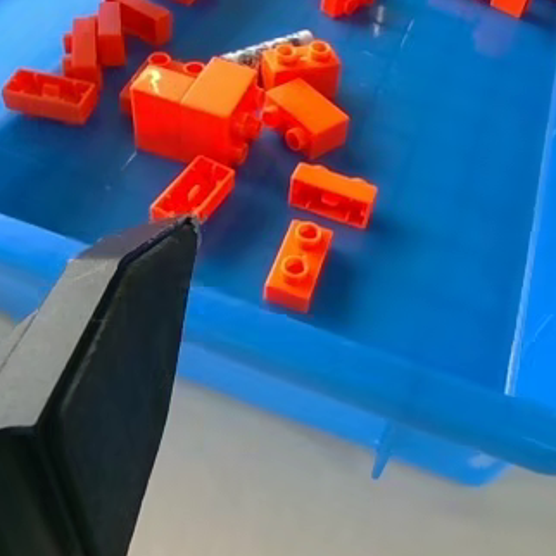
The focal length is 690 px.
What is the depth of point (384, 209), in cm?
25.9
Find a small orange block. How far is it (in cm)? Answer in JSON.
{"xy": [297, 265], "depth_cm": 22.0}
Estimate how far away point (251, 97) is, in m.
0.253
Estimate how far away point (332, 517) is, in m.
0.184
